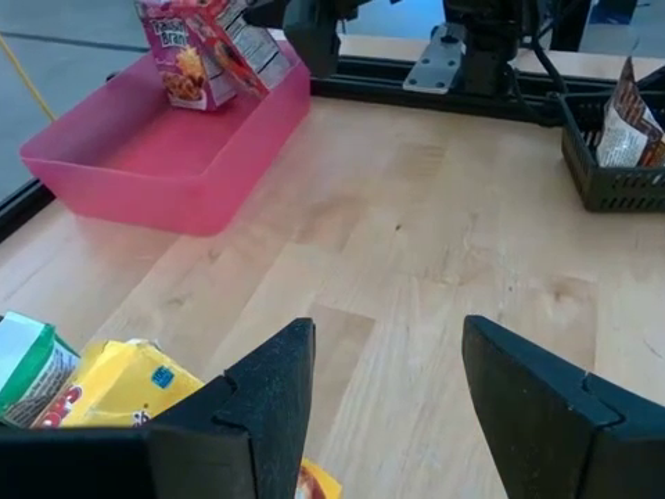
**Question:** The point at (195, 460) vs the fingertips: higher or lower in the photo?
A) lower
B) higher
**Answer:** A

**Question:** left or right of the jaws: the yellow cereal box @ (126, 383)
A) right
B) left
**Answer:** B

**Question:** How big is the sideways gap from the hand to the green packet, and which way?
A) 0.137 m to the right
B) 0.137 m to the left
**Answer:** B

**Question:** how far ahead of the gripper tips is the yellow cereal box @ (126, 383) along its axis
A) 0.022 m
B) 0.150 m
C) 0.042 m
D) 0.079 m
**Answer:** C

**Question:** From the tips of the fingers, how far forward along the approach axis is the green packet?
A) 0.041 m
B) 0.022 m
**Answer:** A

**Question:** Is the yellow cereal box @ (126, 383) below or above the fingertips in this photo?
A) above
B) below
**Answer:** B

